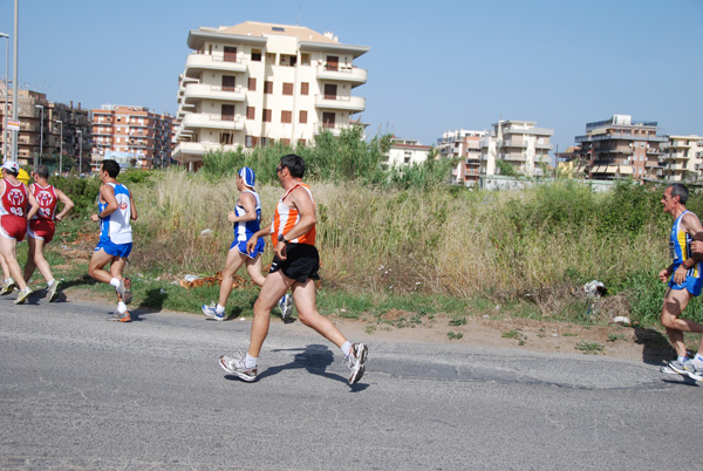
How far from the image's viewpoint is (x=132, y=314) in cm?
829

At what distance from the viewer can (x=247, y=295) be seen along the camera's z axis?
9.33m

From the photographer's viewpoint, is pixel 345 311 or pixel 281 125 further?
pixel 281 125

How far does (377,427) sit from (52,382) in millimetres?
2836

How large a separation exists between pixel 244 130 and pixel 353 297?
189ft

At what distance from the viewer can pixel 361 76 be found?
66.8 metres

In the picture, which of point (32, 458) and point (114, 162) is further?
point (114, 162)

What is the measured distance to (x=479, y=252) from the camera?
34.5 ft

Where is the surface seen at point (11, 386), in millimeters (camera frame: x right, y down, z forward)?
(-2843, 1258, 5031)

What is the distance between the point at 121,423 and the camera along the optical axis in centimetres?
438

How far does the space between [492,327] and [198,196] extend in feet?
27.7

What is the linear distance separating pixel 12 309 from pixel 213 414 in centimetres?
472

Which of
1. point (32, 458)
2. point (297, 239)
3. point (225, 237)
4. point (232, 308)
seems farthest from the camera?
point (225, 237)

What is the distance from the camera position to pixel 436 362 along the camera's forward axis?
21.6ft

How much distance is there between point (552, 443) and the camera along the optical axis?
178 inches

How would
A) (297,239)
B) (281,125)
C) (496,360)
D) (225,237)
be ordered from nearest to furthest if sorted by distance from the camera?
(297,239), (496,360), (225,237), (281,125)

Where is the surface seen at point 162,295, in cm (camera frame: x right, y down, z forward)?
(-289, 92, 919)

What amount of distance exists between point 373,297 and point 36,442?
617 centimetres

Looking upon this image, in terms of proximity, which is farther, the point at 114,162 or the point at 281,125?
the point at 281,125

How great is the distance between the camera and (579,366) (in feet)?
22.0

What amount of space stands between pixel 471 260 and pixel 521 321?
1979 millimetres

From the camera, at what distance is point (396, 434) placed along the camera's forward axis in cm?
453

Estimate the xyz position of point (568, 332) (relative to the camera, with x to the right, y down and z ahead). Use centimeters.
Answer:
(292, 130, 809)
